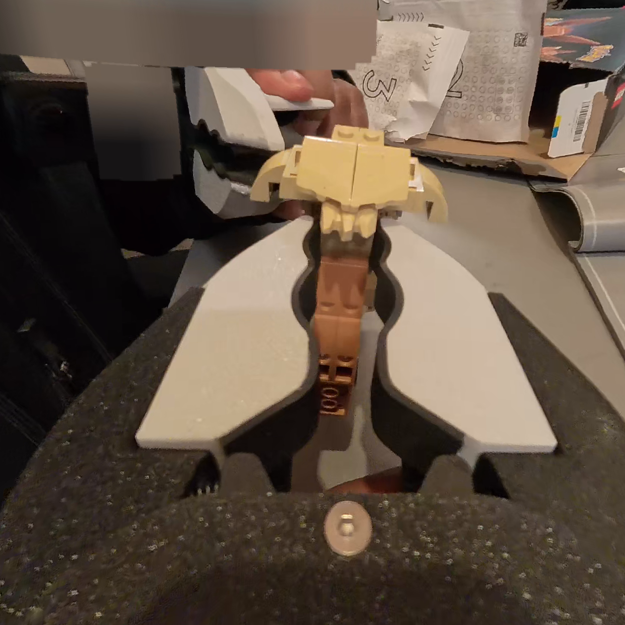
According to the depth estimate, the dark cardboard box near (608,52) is 0.321m from the camera.
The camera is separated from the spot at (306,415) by 0.077m.
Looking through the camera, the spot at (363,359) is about 0.233m away.
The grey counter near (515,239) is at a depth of 0.279m.
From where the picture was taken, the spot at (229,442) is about 0.069m away.
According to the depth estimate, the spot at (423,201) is 0.117m from the camera.
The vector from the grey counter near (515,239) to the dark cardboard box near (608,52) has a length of 0.232m.
